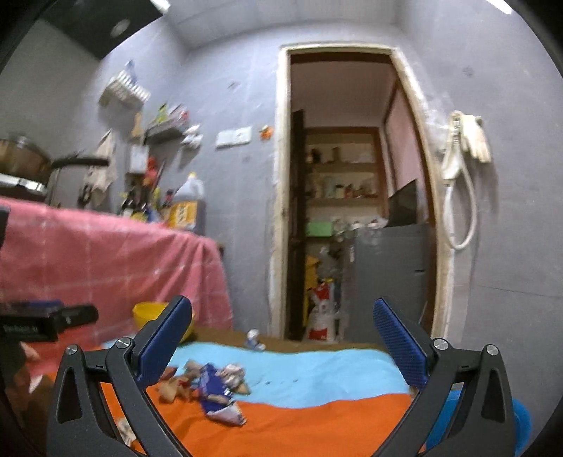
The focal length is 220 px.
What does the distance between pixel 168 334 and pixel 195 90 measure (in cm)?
143.1

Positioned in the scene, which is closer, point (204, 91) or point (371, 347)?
point (371, 347)

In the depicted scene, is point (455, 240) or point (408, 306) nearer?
point (455, 240)

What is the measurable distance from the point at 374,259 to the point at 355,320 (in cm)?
35.3

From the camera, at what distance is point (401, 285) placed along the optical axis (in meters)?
1.044

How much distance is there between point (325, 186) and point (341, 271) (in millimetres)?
950

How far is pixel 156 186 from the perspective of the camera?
0.995m

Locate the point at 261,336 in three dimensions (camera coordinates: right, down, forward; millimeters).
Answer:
(-38, 222, 433)

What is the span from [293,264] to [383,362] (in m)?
1.374

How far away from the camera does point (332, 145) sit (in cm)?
217.1

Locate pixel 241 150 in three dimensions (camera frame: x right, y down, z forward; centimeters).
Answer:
(-17.1, -37.9, 92.1)

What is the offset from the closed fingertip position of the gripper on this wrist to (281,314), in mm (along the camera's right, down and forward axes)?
(8, 283, 691)

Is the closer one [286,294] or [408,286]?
[286,294]

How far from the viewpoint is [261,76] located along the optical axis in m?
0.964

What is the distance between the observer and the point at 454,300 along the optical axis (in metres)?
0.639

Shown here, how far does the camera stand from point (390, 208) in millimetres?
1542

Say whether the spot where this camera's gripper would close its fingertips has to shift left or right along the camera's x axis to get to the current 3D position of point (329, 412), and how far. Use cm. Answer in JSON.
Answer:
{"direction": "right", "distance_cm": 5.5}

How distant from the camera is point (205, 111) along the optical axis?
3.293 ft

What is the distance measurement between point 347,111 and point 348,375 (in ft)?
7.736

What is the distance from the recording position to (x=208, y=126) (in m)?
0.983

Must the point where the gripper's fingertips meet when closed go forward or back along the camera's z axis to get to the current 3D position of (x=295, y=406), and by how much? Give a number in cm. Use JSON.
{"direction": "forward", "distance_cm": 7.4}

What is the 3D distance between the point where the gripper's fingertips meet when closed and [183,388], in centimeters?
22.1

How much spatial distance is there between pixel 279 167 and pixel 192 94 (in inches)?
31.92

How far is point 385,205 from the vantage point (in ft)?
6.269

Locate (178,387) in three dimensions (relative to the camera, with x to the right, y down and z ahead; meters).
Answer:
(-0.129, 0.197, 0.204)

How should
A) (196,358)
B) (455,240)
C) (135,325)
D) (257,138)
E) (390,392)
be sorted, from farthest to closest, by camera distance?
(257,138)
(455,240)
(135,325)
(196,358)
(390,392)

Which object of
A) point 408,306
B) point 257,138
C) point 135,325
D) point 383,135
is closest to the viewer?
point 135,325
